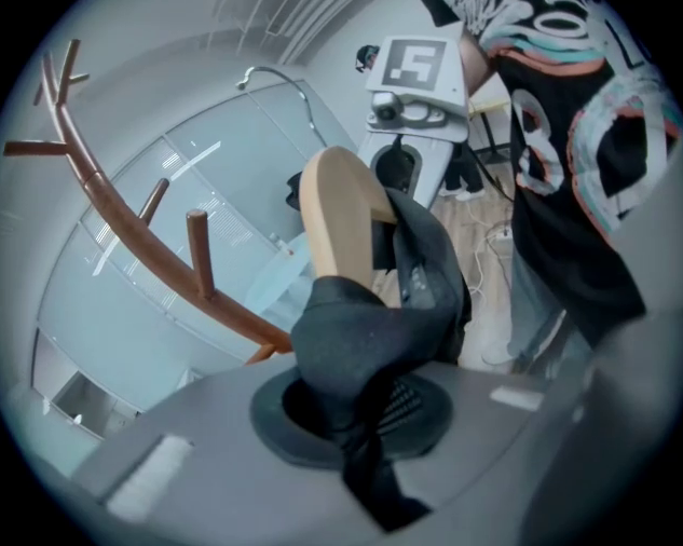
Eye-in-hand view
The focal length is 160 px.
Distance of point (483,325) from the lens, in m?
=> Depth: 0.733 m.
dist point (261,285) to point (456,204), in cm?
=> Approximately 200.2 cm.
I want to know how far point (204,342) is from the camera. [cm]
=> Approximately 118.4 cm.
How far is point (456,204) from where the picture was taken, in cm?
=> Depth: 141.1 cm.
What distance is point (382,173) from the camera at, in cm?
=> The camera is 16.2 cm from point (382,173).
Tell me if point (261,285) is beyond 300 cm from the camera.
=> no
